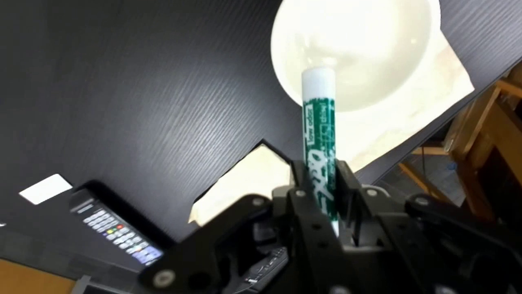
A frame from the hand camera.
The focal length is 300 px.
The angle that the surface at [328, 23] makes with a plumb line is 84°.
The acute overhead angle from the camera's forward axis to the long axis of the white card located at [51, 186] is 62°.
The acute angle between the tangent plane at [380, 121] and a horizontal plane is 1°.
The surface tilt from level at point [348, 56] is 14°.
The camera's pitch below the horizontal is 55°.
